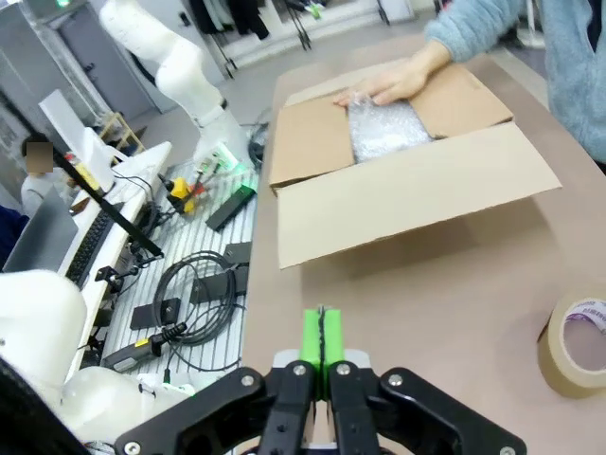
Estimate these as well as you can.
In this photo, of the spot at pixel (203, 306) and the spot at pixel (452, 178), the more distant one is the spot at pixel (203, 306).
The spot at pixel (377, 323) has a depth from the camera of 39.5 cm.
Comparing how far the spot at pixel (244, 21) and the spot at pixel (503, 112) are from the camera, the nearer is the spot at pixel (503, 112).
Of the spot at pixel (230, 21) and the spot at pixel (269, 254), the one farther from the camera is the spot at pixel (230, 21).
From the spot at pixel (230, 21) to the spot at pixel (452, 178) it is 394.5 cm.
